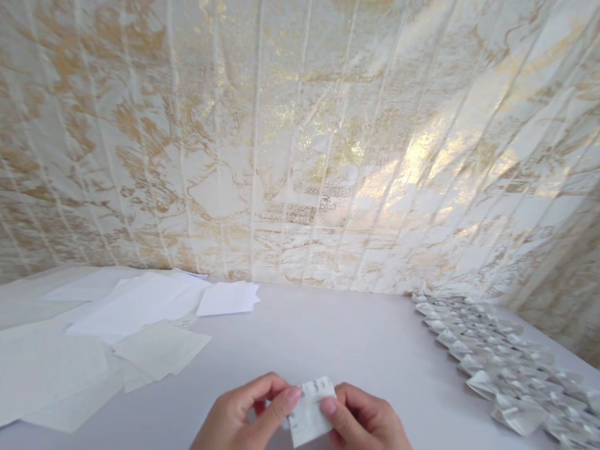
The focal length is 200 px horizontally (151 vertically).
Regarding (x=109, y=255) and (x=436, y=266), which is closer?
(x=436, y=266)

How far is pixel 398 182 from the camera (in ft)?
1.192

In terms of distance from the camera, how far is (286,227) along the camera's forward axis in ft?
1.413

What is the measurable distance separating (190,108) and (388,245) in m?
0.514

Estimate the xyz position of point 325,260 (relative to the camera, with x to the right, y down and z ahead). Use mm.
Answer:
(67, 115, 479)

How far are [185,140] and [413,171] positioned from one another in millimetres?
420

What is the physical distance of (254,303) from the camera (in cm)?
45.0

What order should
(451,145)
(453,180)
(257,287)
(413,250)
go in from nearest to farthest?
(451,145) → (453,180) → (413,250) → (257,287)

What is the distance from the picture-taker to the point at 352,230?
42.6 centimetres

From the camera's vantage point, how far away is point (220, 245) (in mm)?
475

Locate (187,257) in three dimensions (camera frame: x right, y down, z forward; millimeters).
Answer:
(-270, 107, 513)

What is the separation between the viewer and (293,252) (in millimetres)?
472

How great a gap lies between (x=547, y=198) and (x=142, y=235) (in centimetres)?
92.2

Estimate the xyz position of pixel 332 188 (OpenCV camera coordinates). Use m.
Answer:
(0.066, -0.094, 0.377)

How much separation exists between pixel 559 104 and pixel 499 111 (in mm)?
122

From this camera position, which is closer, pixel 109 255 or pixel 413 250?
pixel 413 250

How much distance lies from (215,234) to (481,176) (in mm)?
587

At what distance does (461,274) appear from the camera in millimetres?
487

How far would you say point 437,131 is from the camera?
31.5cm

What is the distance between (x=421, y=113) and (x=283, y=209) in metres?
0.322

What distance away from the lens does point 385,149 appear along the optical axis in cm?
33.4

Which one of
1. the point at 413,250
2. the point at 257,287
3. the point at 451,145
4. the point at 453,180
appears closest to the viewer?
the point at 451,145

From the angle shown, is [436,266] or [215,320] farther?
[436,266]
